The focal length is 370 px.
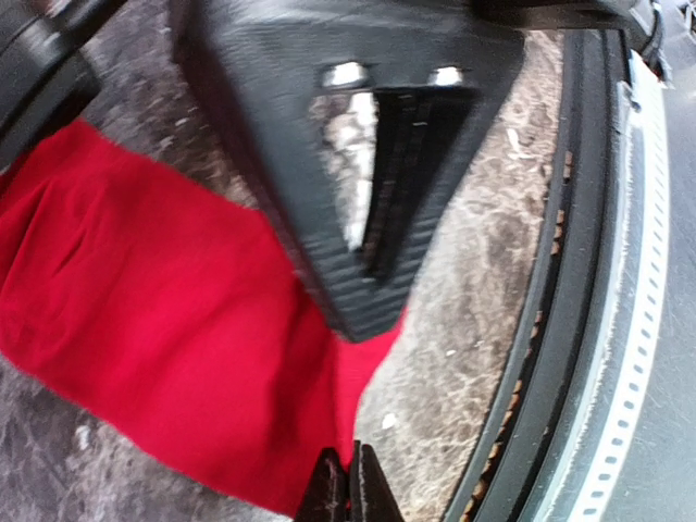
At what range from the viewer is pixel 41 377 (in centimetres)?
8.8

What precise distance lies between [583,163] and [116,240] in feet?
0.710

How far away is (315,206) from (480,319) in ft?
0.322

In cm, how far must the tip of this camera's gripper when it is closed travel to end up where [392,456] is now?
4.0

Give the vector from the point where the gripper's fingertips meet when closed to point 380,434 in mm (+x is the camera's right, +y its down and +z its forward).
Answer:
(12, 8, 31)

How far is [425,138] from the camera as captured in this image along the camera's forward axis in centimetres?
7.6

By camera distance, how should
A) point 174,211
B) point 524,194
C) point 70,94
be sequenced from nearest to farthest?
point 70,94, point 174,211, point 524,194

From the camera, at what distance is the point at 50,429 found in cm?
8.9

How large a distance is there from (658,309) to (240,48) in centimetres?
25.9

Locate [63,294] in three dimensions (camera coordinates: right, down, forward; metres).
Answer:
(-0.086, 0.010, 0.094)

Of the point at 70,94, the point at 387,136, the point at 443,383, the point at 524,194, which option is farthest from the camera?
the point at 524,194

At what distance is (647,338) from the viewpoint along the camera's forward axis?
168 millimetres

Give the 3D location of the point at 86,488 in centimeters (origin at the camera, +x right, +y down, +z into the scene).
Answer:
(-8.5, 7.7, 9.0)

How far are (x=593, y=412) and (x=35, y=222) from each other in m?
0.249

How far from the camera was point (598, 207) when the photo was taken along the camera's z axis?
168 millimetres

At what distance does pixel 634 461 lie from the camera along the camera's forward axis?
15.9 centimetres

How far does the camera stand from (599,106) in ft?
0.597

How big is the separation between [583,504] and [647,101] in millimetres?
285

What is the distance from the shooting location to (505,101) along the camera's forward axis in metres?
0.070

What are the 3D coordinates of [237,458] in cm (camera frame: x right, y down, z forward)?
(-3.1, 6.0, 10.1)

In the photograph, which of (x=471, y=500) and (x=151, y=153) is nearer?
(x=151, y=153)

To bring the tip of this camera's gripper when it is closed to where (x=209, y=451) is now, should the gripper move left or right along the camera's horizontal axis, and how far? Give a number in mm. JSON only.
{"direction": "left", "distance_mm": 42}

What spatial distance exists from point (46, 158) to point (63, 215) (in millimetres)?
22

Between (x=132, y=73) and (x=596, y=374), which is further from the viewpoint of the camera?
(x=596, y=374)

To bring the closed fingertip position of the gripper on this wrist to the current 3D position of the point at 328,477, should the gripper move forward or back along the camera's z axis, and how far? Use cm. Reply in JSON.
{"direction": "back", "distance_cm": 2.0}

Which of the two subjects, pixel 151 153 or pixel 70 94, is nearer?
pixel 70 94

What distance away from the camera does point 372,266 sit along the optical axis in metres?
0.087
